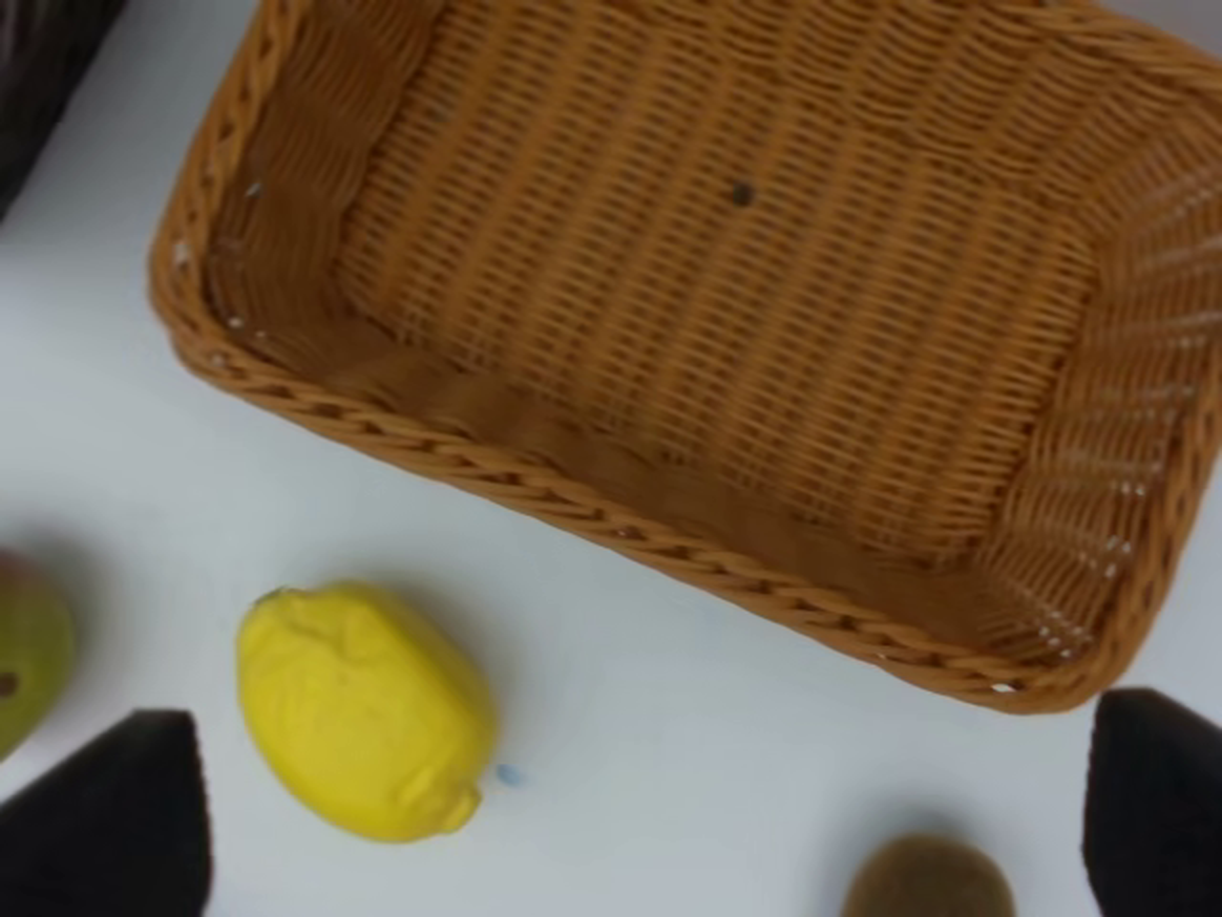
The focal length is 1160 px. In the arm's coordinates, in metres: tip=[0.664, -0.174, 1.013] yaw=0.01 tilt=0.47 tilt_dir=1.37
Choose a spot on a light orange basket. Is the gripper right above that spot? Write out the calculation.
Light orange basket: pixel (816, 304)
Going straight down, the gripper lands at: (512, 598)
Offset right in the image: about 0.104 m
Offset up in the image: about 0.102 m
Image right, in the arm's axes = (cos(yaw), sin(yaw)) = (cos(0.01), sin(0.01)) = (1.000, 0.010)
Image up, in the arm's axes = (-sin(yaw), cos(yaw)) = (-0.010, 1.000)
Move = offset right * image right + offset up * image up = 0.104 * (1.000, 0.010) + 0.102 * (-0.010, 1.000) = (0.103, 0.103) m
New position = tip + move = (0.664, -0.174) + (0.103, 0.103) = (0.767, -0.071) m
Length of the move = sqrt(0.103^2 + 0.103^2) = 0.146 m
Lined up (within 0.02 m)? 0.146 >= 0.02, so no
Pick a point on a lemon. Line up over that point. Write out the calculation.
Lemon: pixel (371, 717)
Going straight down, the gripper lands at: (512, 598)
Offset right in the image: about -0.043 m
Offset up in the image: about -0.031 m
Image right, in the arm's axes = (cos(yaw), sin(yaw)) = (cos(0.01), sin(0.01)) = (1.000, 0.010)
Image up, in the arm's axes = (-sin(yaw), cos(yaw)) = (-0.010, 1.000)
Move = offset right * image right + offset up * image up = -0.043 * (1.000, 0.010) + (-0.031) * (-0.010, 1.000) = (-0.043, -0.031) m
New position = tip + move = (0.664, -0.174) + (-0.043, -0.031) = (0.621, -0.205) m
Length of the move = sqrt((-0.043)^2 + (-0.031)^2) = 0.053 m
Lined up before moving (within 0.02 m)? 0.053 >= 0.02, so no
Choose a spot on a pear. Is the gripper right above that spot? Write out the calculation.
Pear: pixel (35, 621)
Going straight down, the gripper lands at: (512, 598)
Offset right in the image: about -0.142 m
Offset up in the image: about -0.004 m
Image right, in the arm's axes = (cos(yaw), sin(yaw)) = (cos(0.01), sin(0.01)) = (1.000, 0.010)
Image up, in the arm's axes = (-sin(yaw), cos(yaw)) = (-0.010, 1.000)
Move = offset right * image right + offset up * image up = -0.142 * (1.000, 0.010) + (-0.004) * (-0.010, 1.000) = (-0.142, -0.005) m
New position = tip + move = (0.664, -0.174) + (-0.142, -0.005) = (0.522, -0.179) m
Length of the move = sqrt((-0.142)^2 + (-0.005)^2) = 0.142 m
Lined up (within 0.02 m)? 0.142 >= 0.02, so no
